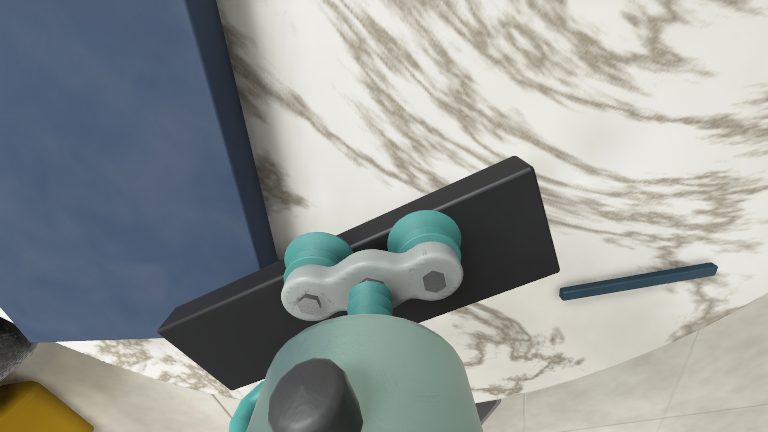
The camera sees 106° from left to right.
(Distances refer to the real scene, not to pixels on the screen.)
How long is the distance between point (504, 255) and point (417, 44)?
0.143 meters

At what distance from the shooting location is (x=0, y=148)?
0.178 m

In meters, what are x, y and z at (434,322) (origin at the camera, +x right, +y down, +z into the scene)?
(0.053, 0.111, 0.304)

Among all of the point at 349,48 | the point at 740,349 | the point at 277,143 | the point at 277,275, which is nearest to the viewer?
the point at 277,275

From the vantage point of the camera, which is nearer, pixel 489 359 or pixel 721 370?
pixel 489 359

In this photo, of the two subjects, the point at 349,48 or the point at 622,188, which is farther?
the point at 622,188

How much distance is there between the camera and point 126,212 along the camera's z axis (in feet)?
0.655

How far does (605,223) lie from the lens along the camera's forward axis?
252mm

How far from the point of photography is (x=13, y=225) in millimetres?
203

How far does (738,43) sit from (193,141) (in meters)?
0.356

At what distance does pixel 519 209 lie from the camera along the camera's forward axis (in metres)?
0.123

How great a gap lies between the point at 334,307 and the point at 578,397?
5.018 ft

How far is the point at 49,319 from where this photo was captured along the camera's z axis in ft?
0.800

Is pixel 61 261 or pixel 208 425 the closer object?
pixel 61 261

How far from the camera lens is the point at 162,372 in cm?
33.2

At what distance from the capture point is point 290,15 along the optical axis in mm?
179

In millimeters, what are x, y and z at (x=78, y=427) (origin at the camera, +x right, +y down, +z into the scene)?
(-1224, 847, 1164)

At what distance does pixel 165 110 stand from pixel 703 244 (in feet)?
1.438

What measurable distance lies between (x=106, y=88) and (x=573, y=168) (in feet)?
1.031

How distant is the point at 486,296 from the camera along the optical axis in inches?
5.73

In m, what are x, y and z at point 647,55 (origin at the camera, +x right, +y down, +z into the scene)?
(0.175, -0.107, 0.193)

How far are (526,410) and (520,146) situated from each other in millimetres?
1426

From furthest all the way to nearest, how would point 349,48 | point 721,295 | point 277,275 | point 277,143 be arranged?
point 721,295, point 277,143, point 349,48, point 277,275
